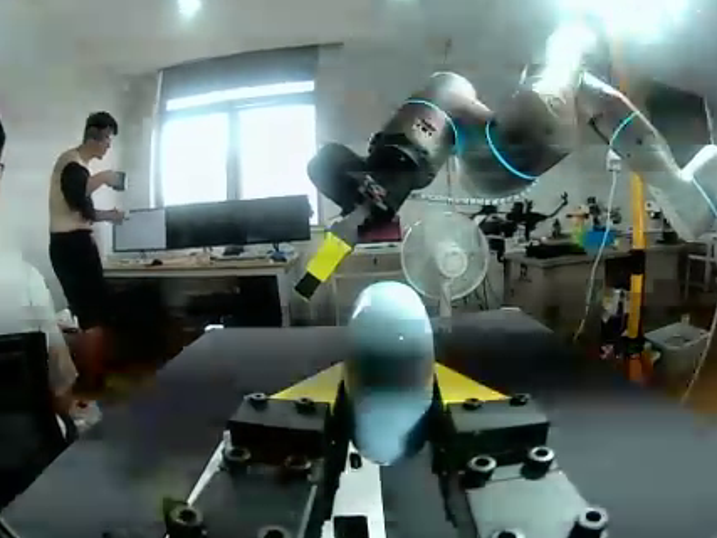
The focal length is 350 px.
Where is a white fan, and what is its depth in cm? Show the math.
Pixel: (444, 249)
Edges: (414, 226), (475, 286)
Size in pixels = sqrt((475 - 414)^2 + (286 - 226)^2) = 86 px
Physical size: about 30.8 cm
Depth = focal length * physical size / size in pixels = 350 * 30.8 / 86 = 125.3 cm
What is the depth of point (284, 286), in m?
2.09
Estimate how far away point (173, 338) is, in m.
2.42
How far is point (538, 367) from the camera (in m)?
0.44
